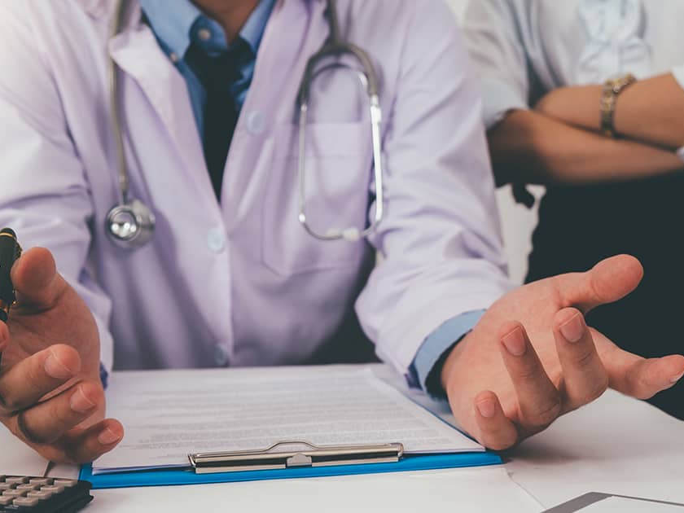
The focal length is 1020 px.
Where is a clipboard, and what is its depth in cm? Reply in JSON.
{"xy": [291, 464], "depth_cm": 54.1}
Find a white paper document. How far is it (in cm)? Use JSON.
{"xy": [264, 414], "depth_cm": 63.4}
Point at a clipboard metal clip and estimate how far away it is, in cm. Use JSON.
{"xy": [294, 456], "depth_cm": 54.1}
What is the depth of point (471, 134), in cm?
89.0
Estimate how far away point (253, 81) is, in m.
0.881
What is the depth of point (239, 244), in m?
0.888
